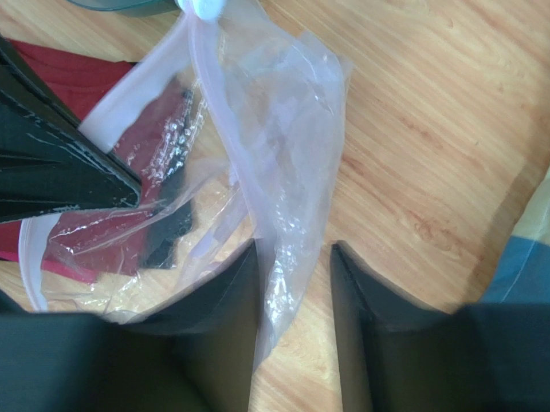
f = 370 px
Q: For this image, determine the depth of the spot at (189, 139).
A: about 40.9 centimeters
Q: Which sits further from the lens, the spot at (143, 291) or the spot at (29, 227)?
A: the spot at (143, 291)
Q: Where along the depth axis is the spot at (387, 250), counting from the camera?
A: about 39.9 centimeters
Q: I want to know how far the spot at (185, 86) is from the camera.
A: about 40.0 centimeters
